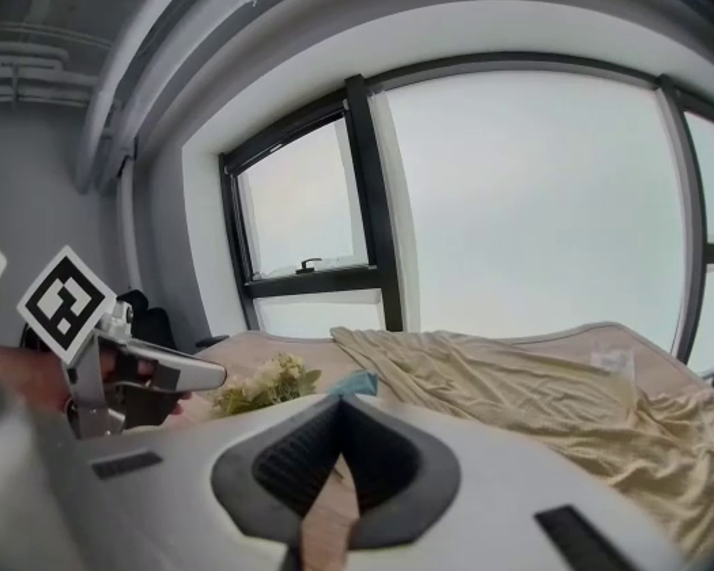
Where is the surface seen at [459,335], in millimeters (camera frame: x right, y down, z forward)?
(278, 133, 526)

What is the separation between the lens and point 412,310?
0.898 meters

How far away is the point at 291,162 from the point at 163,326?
1.185 metres

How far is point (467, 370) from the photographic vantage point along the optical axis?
36.3 centimetres

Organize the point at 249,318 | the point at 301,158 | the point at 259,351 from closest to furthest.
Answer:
the point at 259,351, the point at 301,158, the point at 249,318

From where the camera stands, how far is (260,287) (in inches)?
45.17

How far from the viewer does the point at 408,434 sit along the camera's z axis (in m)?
0.065

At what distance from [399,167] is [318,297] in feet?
2.363

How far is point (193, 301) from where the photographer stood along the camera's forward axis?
94.9 cm

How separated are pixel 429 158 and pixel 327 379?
890 millimetres

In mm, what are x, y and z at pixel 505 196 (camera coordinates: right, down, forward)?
(587, -350, 692)

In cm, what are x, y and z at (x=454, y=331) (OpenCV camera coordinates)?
(43.5, 19.8, 86.2)

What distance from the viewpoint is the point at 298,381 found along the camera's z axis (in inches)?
14.98

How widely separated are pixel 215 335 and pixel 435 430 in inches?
48.41

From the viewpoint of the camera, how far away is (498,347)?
427 millimetres

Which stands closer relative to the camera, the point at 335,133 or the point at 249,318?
the point at 335,133

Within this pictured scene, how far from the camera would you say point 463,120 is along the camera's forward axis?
678 millimetres

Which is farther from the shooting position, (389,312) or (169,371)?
(389,312)

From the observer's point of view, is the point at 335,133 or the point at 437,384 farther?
the point at 335,133

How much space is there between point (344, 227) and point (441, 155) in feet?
1.731

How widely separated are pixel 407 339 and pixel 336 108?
3.314 feet

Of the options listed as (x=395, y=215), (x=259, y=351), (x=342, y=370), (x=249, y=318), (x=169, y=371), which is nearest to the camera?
(x=169, y=371)

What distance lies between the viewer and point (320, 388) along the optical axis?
1.304 ft
